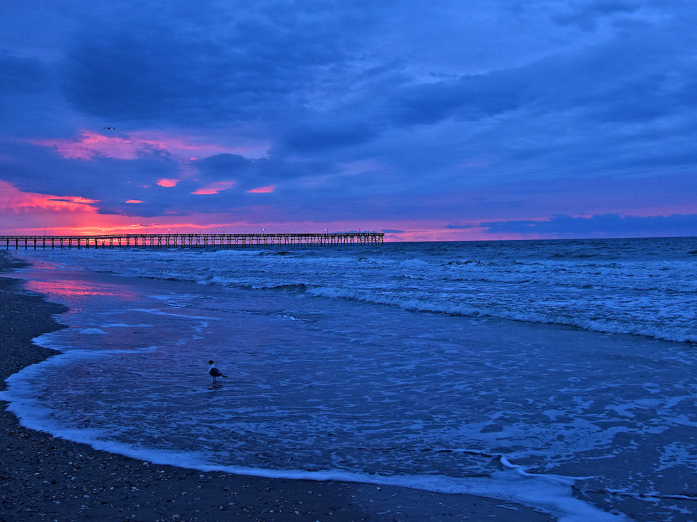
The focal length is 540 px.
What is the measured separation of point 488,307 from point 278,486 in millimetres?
11128

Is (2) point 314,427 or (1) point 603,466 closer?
(1) point 603,466

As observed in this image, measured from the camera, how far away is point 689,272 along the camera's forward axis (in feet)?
82.7

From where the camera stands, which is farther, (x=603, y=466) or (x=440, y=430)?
(x=440, y=430)

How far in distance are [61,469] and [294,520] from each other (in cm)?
190

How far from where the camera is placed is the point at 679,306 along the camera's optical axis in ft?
44.7

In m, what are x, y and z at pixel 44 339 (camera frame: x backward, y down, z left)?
(-9.80, 1.38, 5.31)

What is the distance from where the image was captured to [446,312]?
14.0 m

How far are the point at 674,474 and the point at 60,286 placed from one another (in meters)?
22.4

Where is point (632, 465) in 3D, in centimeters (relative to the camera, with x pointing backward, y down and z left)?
(-413, 163, -226)

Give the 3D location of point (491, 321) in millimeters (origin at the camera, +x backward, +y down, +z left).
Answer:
(-12258, 1406, -3314)

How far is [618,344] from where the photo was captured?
9.36 m

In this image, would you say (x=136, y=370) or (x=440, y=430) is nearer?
(x=440, y=430)

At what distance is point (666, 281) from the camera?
2100 centimetres

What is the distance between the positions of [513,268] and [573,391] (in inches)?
1096

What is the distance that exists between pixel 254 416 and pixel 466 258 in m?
47.6

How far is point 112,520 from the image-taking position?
3.22 metres

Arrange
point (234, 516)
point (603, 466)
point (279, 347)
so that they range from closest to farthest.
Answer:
point (234, 516), point (603, 466), point (279, 347)

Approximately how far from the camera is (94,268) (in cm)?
3770

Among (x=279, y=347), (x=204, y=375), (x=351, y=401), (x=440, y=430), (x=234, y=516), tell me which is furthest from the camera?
(x=279, y=347)

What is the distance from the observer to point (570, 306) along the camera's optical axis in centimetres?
1414

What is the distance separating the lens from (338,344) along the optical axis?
9773mm

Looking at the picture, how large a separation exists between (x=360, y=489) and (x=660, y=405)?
389 centimetres
